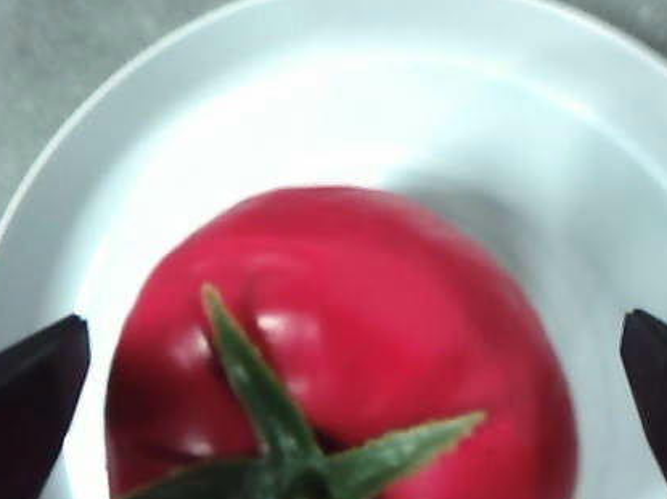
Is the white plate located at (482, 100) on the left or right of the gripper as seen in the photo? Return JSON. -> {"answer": "right"}
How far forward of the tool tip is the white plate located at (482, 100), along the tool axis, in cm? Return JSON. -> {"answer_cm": 5.5}
